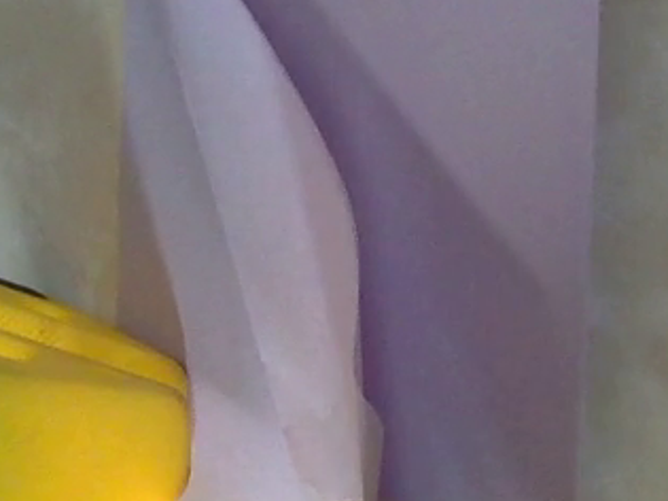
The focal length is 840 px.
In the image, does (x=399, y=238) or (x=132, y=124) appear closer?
(x=399, y=238)

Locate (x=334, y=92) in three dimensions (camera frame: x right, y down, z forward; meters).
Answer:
(0.000, -0.022, 0.116)

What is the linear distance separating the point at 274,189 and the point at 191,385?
0.126 feet

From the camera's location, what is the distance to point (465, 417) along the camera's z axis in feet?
0.338

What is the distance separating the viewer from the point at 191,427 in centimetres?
13.9

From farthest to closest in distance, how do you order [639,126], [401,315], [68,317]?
[68,317] > [401,315] > [639,126]

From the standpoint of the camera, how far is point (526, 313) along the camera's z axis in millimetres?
97

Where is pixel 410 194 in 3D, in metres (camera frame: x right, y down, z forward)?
(0.010, -0.007, 0.108)

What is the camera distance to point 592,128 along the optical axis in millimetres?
91

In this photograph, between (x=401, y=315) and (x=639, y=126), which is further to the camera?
(x=401, y=315)

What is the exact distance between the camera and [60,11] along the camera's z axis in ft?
0.526

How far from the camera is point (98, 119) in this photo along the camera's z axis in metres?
0.154

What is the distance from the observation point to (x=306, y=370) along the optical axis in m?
0.120

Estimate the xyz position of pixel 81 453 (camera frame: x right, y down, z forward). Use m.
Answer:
(-0.031, 0.025, 0.105)

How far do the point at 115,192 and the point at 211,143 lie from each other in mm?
30

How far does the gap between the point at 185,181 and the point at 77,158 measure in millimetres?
32

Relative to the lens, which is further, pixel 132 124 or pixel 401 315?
pixel 132 124

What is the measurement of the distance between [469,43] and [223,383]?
0.217 ft

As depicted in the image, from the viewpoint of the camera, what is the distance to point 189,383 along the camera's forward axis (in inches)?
5.48

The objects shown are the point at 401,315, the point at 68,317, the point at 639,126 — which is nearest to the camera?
the point at 639,126

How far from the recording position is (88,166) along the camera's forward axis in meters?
0.157
